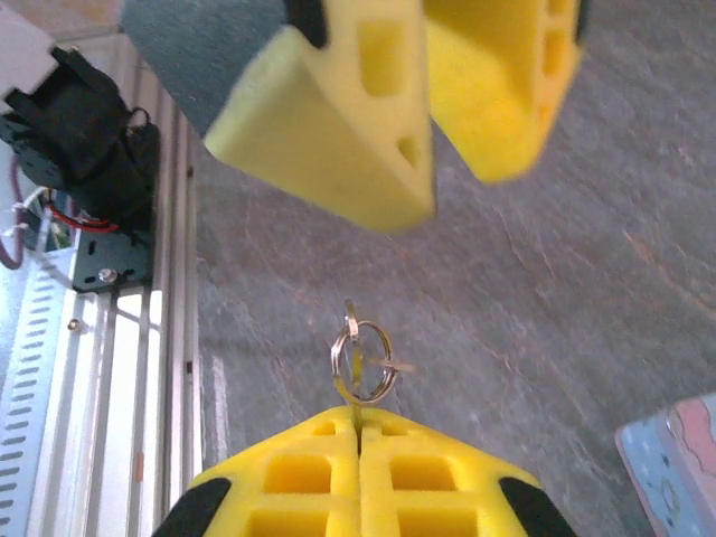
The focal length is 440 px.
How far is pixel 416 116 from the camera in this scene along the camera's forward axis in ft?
0.231

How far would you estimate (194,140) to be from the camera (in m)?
0.478

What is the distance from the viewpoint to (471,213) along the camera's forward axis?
41.0 centimetres

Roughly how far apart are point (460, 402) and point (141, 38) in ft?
1.036

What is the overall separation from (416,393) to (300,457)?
0.276m

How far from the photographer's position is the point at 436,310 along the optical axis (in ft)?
1.198

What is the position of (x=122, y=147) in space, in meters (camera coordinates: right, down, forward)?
(-0.213, -0.104, 0.385)

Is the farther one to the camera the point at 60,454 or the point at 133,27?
the point at 60,454

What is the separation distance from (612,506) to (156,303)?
383 mm

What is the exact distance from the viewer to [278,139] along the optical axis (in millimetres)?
64

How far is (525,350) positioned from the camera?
0.344 meters

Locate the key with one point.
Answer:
[360,367]

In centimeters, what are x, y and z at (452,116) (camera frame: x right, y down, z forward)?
(2.4, -3.9, 11.5)

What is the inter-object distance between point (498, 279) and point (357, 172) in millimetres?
329

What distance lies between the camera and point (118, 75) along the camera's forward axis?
536 mm

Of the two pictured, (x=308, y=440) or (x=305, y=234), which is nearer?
(x=308, y=440)

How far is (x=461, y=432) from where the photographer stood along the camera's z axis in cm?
31.8

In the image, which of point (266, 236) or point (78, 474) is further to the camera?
point (266, 236)
